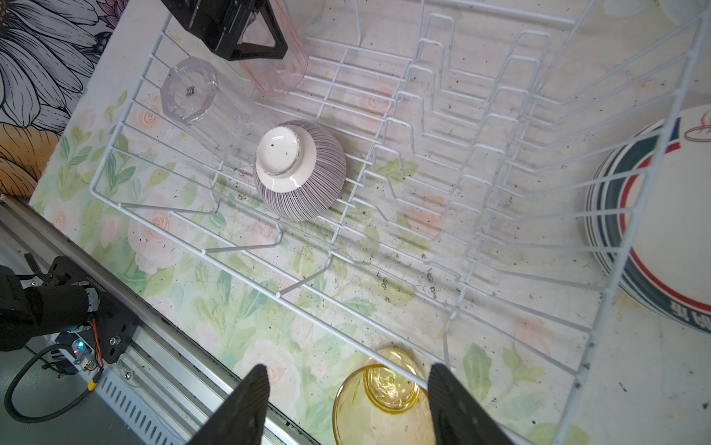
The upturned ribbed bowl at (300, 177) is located 8 inches from the end effector's fingertips.
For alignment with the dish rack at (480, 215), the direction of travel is right.
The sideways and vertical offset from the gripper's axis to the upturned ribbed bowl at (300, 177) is 2 inches to the left and 1 inch up.
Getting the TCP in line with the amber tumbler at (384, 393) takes 2 inches to the right and 7 inches down.
